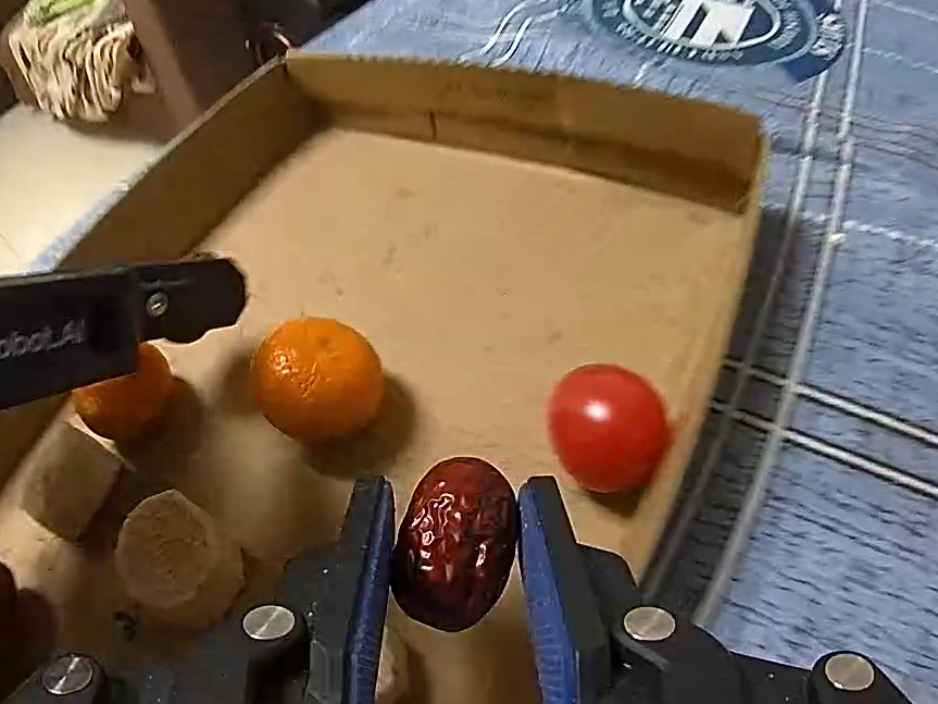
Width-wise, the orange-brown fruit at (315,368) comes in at 35 mm.
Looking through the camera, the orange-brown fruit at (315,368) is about 168 mm away.
